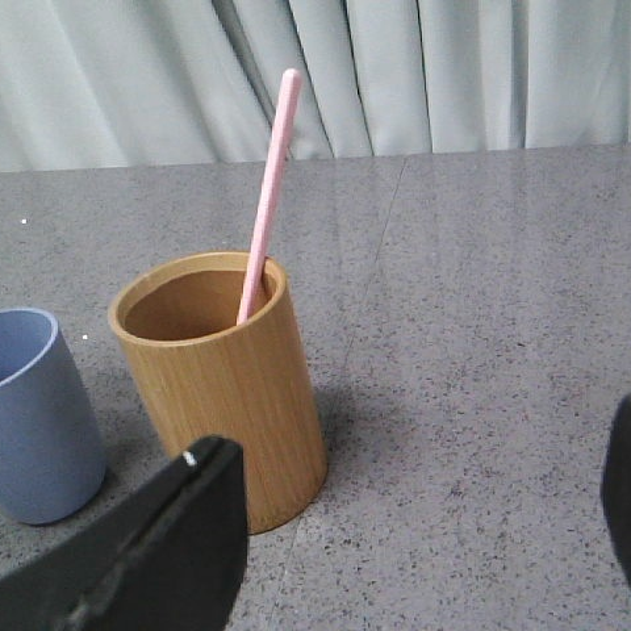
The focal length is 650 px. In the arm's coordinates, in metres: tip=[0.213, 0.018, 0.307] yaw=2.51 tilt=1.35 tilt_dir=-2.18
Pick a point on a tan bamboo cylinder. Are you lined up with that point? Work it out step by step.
Tan bamboo cylinder: pixel (210, 375)
Spot straight below the gripper: below the picture
Offset right in the picture ≈ -0.101 m
Offset up in the picture ≈ 0.142 m
Picture right, in the arm's axes = (cos(yaw), sin(yaw)) = (cos(2.51), sin(2.51)) = (-0.807, 0.590)
Picture up, in the arm's axes = (-sin(yaw), cos(yaw)) = (-0.590, -0.807)
Move = offset right × picture right + offset up × picture up = -0.101 × (-0.807, 0.590) + 0.142 × (-0.590, -0.807) = (-0.002, -0.174) m
New position = tip + move = (0.213, 0.018) + (-0.002, -0.174) = (0.211, -0.156) m
Distance to move = √((-0.002)² + (-0.174)²) = 0.174 m
Lined up (within 0.02 m)? 0.174 ≥ 0.02, so no
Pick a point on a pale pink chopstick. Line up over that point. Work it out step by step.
Pale pink chopstick: pixel (289, 86)
Spot straight below the gripper: below the picture
Offset right in the picture ≈ -0.056 m
Offset up in the picture ≈ 0.234 m
Picture right, in the arm's axes = (cos(yaw), sin(yaw)) = (cos(2.51), sin(2.51)) = (-0.807, 0.590)
Picture up, in the arm's axes = (-sin(yaw), cos(yaw)) = (-0.590, -0.807)
Move = offset right × picture right + offset up × picture up = -0.056 × (-0.807, 0.590) + 0.234 × (-0.590, -0.807) = (-0.093, -0.222) m
New position = tip + move = (0.213, 0.018) + (-0.093, -0.222) = (0.120, -0.204) m
Distance to move = √((-0.093)² + (-0.222)²) = 0.241 m
Lined up before moving (within 0.02 m)? 0.241 ≥ 0.02, so no
